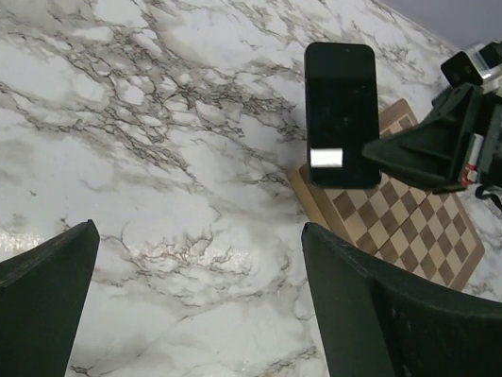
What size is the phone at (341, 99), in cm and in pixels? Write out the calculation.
True size: about 14.5 cm
Endpoints: (340, 44), (344, 188)
Size in pixels = sqrt((344 - 340)^2 + (188 - 44)^2) = 144 px
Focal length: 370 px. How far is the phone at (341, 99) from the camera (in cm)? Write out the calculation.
Depth = focal length * true size / size in pixels = 370 * 14.5 / 144 = 37.3 cm
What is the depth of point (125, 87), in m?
0.378
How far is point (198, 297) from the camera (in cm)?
36.1
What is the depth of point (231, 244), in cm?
39.5
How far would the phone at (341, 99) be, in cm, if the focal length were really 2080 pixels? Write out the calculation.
Depth = focal length * true size / size in pixels = 2080 * 14.5 / 144 = 209.4 cm
